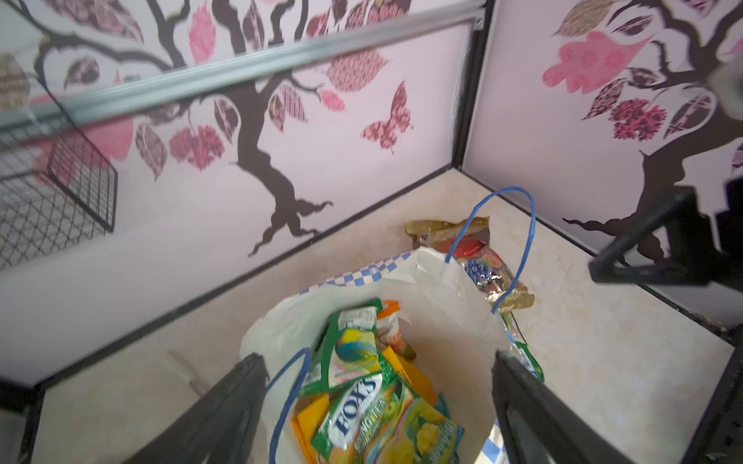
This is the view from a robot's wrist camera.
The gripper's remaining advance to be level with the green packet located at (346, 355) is 17.7 cm.
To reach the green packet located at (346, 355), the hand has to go left.
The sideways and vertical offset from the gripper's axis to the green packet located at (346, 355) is 3.8 cm to the left and 22.4 cm down.
